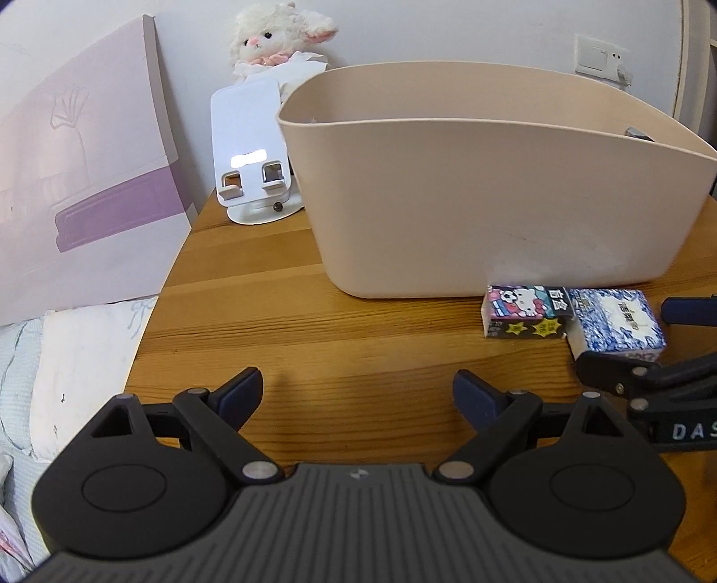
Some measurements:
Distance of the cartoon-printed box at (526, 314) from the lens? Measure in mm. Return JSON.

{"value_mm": 166}

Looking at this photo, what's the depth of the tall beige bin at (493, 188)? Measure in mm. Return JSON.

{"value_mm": 134}

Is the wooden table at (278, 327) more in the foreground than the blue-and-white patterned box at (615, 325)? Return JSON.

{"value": false}

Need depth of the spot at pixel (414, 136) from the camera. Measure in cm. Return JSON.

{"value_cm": 11.9}

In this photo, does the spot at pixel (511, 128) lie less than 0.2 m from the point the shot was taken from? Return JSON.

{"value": true}

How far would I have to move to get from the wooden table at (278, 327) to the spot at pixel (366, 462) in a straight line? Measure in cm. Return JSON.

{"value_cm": 10.5}

